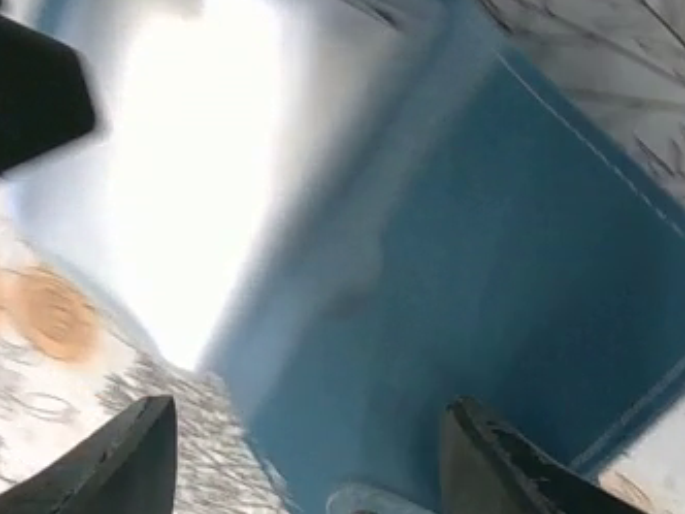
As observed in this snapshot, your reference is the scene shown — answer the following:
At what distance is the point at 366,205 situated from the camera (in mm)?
167

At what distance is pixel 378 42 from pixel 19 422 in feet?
0.554

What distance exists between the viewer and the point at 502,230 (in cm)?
15.3

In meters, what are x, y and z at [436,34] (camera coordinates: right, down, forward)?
(0.016, -0.039, 0.158)

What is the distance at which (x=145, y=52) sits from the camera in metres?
0.171

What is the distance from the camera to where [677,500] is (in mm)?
176

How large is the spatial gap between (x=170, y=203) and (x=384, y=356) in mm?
53

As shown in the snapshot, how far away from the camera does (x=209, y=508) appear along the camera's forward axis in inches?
9.24

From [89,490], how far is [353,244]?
84 millimetres

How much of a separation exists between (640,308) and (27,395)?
0.598ft

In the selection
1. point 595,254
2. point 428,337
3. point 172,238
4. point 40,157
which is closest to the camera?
point 40,157

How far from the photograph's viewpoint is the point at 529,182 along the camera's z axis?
15.1 cm

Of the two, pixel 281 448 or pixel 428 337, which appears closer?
pixel 428 337

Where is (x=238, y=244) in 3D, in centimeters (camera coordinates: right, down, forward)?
(-2.1, -0.2, 17.9)

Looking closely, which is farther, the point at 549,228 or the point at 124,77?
the point at 124,77

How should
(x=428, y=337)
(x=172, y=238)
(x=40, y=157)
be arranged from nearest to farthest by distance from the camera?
(x=40, y=157) < (x=428, y=337) < (x=172, y=238)

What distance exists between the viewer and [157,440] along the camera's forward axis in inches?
5.04

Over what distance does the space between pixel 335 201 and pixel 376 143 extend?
14mm

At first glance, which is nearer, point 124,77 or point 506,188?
point 506,188

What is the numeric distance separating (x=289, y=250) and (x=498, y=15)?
0.191ft

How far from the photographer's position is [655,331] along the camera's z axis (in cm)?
13.8

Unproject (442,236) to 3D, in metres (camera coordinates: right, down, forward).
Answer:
(0.017, -0.004, 0.160)

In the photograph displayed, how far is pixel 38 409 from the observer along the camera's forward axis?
254 millimetres
